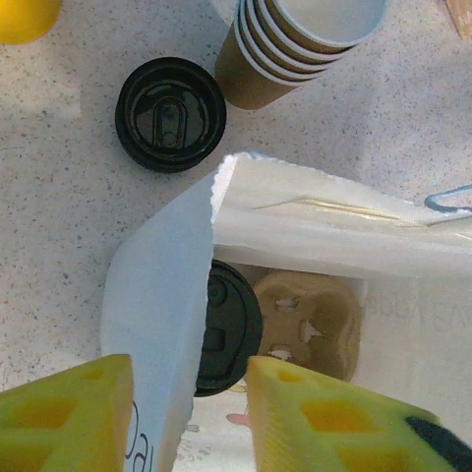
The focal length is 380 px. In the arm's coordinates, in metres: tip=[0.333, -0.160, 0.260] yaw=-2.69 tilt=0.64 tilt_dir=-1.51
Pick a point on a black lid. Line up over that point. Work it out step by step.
Black lid: pixel (171, 115)
Going straight down, the gripper lands at: (111, 305)
Gap right in the image: about 0.044 m
Gap up in the image: about 0.162 m
Image right, in the arm's axes = (cos(yaw), sin(yaw)) = (cos(-2.69), sin(-2.69)) = (-0.900, -0.436)
Image up, in the arm's axes = (-sin(yaw), cos(yaw)) = (0.436, -0.900)
Move = gap right * image right + gap up * image up = 0.044 * (-0.900, -0.436) + 0.162 * (0.436, -0.900) = (0.031, -0.165) m
Target = tip + move = (0.333, -0.160) + (0.031, -0.165) = (0.364, -0.325) m
Distance to move = sqrt(0.031^2 + (-0.165)^2) = 0.168 m
Lined up before the move (within 0.02 m)? 0.168 >= 0.02, so no
